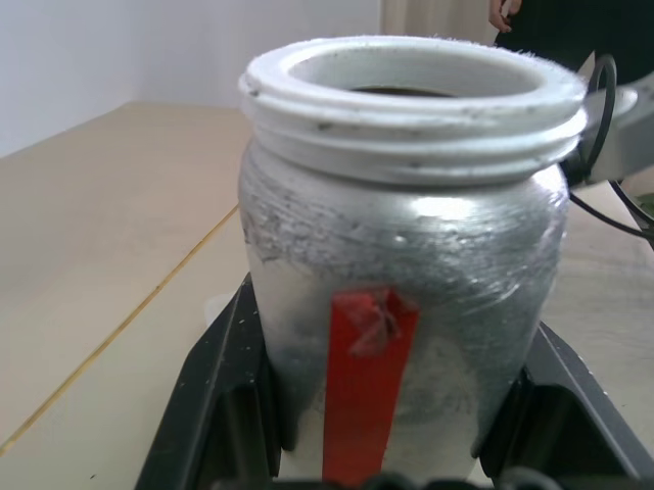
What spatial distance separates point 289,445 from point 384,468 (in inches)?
0.64

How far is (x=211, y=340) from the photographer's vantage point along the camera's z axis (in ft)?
0.217

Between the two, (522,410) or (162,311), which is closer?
(522,410)

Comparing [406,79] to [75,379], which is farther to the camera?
[75,379]

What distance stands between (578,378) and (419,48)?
0.057 m

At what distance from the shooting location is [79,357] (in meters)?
0.266

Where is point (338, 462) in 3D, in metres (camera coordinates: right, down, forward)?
(0.002, 0.035, 0.065)

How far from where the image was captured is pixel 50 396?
24.1 cm

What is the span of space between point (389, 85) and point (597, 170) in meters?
0.282

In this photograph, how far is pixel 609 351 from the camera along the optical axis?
254 millimetres

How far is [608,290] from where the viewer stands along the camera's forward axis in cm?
30.1

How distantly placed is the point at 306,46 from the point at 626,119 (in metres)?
0.278

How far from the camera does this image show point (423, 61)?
0.208ft

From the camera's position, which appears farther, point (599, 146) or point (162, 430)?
point (599, 146)

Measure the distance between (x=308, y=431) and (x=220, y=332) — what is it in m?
0.021

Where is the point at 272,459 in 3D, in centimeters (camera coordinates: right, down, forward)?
(-0.9, 3.5, 6.6)

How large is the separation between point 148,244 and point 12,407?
0.171 m

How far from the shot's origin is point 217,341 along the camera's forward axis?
0.066 metres

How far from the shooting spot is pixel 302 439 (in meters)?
0.065

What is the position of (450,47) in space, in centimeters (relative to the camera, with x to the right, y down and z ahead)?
(1.9, -3.1, 6.2)

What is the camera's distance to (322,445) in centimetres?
6.4
